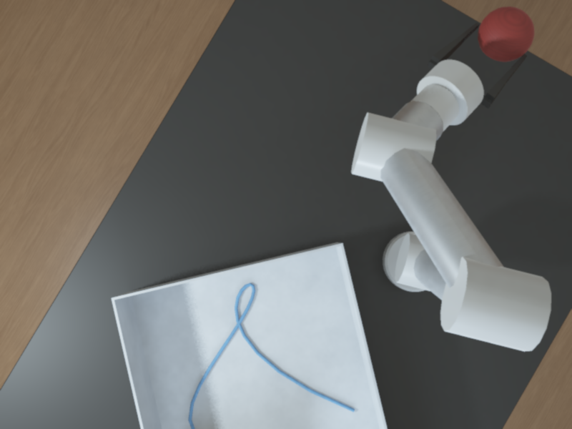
Is the spot at (5, 317) or is the spot at (291, 77) the farther one from the camera?
The spot at (5, 317)
What depth would a depth sensor at the camera report for the spot at (402, 92)?
1.20 m
How far does the camera sit from the spot at (150, 323)?
1.19 m
how much further is the spot at (108, 60) than the spot at (467, 203) from the cam
0.92 m
what depth is the spot at (461, 219) at
0.74 m
distance from the spot at (467, 203) to the spot at (108, 60)?
1.40 m
